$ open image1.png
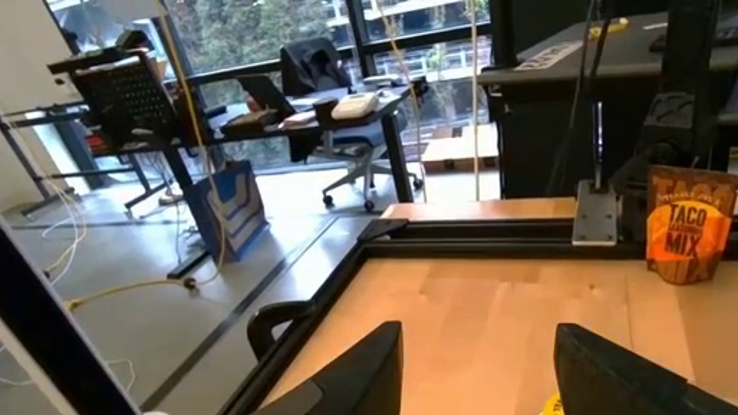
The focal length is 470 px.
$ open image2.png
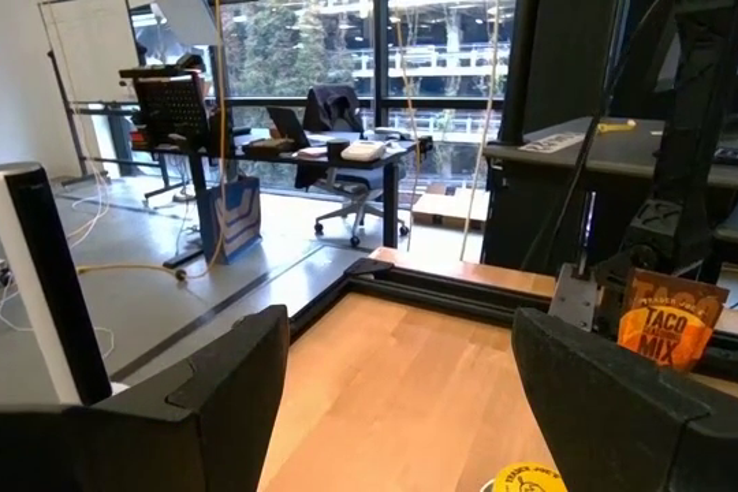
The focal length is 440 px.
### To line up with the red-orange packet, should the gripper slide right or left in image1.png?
right

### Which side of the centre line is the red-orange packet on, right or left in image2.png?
right

